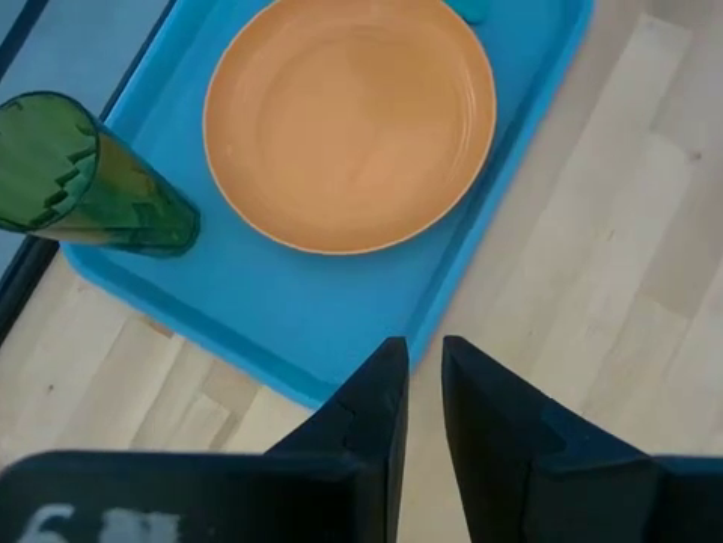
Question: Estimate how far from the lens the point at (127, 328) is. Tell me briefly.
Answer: The depth of the point at (127, 328) is 444 millimeters.

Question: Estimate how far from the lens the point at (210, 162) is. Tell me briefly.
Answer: The depth of the point at (210, 162) is 419 millimeters.

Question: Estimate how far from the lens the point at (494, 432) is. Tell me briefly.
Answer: The depth of the point at (494, 432) is 70 millimeters.

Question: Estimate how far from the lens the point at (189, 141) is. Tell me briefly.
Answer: The depth of the point at (189, 141) is 461 millimeters.

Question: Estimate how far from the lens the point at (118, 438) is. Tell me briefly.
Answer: The depth of the point at (118, 438) is 428 millimeters.

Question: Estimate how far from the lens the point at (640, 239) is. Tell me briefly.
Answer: The depth of the point at (640, 239) is 389 millimeters.

